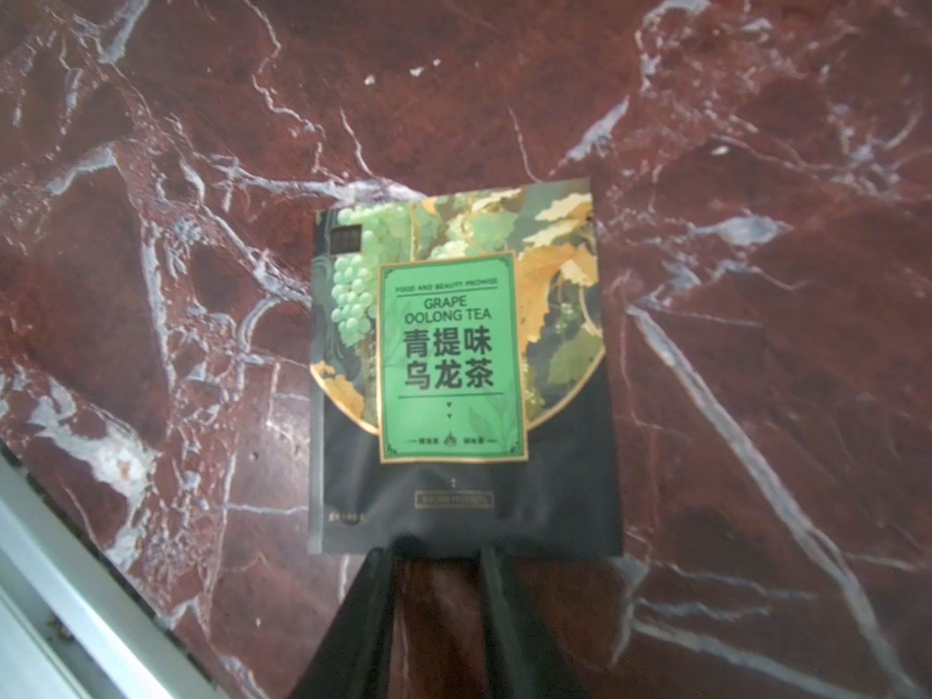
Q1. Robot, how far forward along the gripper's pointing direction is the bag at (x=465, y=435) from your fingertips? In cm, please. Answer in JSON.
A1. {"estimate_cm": 1.7}

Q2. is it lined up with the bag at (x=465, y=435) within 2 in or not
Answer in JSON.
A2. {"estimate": true}

